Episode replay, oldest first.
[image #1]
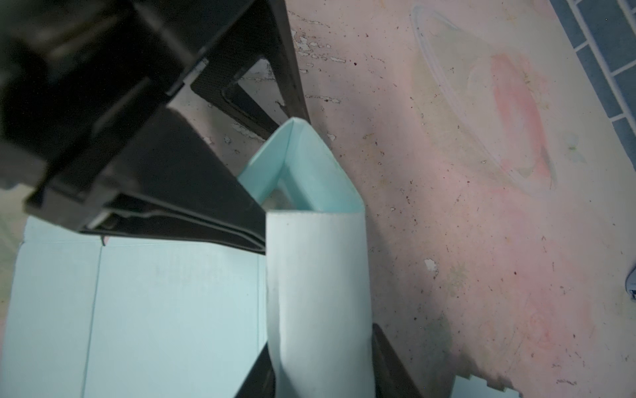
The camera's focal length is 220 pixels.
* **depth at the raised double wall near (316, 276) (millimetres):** 79
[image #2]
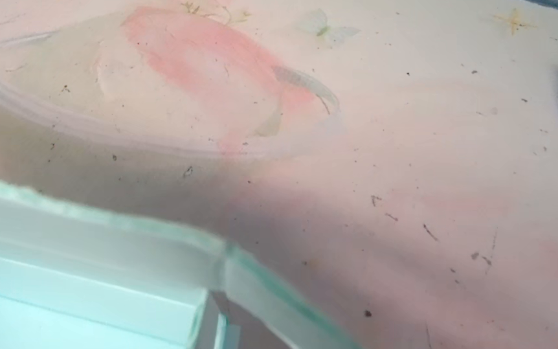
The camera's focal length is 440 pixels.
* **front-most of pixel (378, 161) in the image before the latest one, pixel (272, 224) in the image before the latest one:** pixel (272, 224) in the image before the latest one
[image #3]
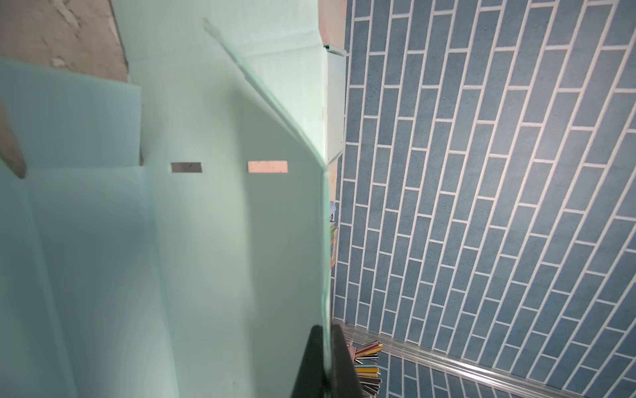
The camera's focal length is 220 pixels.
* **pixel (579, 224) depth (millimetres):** 487
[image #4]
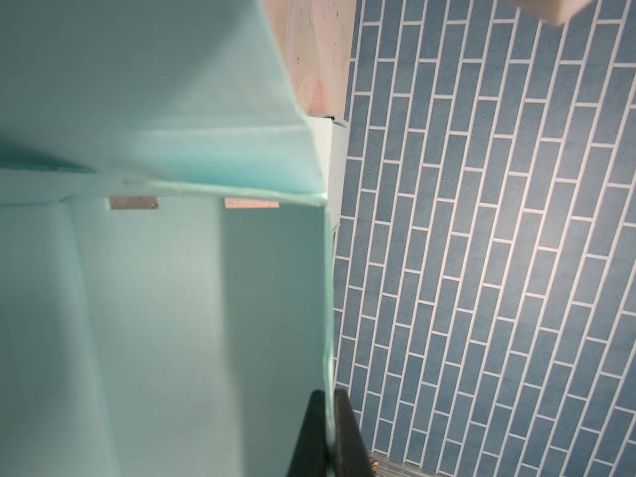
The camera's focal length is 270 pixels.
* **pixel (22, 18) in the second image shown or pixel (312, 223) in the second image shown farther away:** pixel (22, 18) in the second image shown
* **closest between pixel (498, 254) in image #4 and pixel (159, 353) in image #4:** pixel (159, 353) in image #4
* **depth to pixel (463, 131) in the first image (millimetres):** 260
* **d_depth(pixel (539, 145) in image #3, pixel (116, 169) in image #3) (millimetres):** 347
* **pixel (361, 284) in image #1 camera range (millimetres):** 83
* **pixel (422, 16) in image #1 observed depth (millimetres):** 280
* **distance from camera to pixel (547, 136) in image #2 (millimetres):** 324
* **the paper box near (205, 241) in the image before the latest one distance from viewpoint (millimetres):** 146
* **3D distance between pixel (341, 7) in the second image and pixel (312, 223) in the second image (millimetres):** 200
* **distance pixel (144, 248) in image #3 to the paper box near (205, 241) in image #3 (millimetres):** 36
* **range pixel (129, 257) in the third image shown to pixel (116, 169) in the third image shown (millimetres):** 49
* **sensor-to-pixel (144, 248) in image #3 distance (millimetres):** 140
